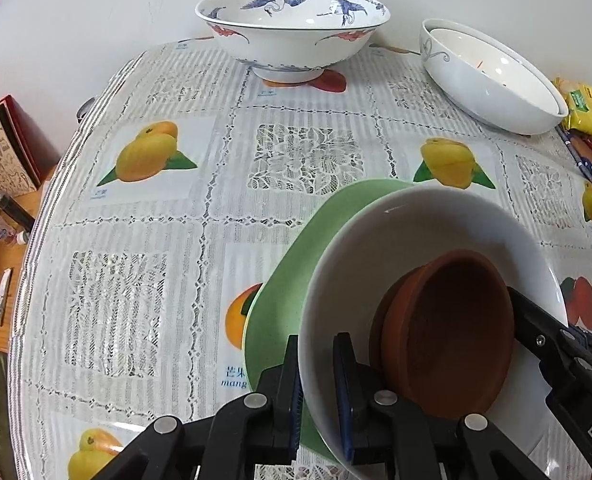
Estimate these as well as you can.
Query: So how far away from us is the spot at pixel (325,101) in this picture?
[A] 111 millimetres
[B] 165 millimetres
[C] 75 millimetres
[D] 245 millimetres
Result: D
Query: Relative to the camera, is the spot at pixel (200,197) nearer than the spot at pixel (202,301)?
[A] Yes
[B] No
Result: B
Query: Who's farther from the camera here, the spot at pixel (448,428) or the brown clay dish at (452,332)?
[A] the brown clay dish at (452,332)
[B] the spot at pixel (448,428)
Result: A
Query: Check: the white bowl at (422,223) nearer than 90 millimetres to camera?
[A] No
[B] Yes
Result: A
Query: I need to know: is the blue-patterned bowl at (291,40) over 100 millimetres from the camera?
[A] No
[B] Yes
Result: B
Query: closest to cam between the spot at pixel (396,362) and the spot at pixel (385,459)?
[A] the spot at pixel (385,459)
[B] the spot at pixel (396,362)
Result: A
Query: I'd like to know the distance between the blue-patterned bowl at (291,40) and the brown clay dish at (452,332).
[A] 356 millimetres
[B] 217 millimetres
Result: B
